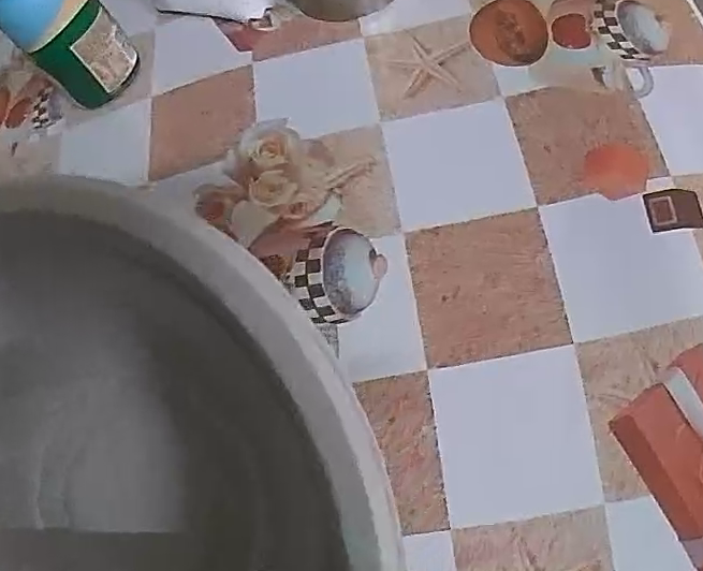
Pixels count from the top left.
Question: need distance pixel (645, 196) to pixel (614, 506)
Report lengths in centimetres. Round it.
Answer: 13 centimetres

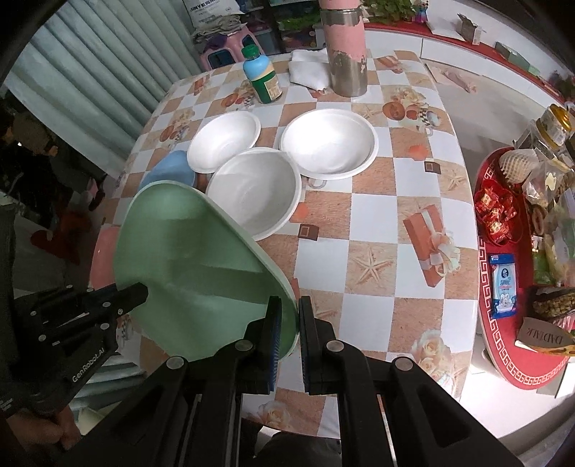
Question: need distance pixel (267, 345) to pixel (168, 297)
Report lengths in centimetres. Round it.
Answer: 13 centimetres

